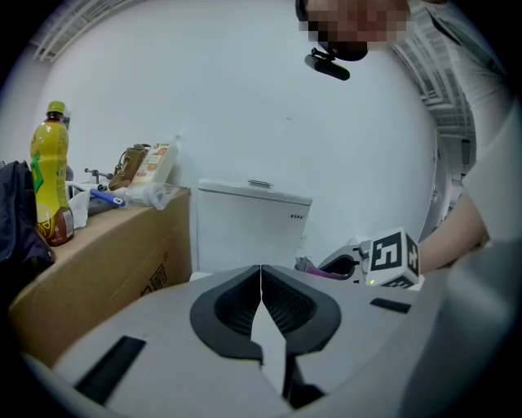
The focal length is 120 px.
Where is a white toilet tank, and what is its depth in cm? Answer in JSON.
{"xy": [247, 224], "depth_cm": 36.2}
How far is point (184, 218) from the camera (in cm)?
47.6
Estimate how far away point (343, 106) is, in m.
0.50
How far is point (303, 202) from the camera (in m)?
0.37
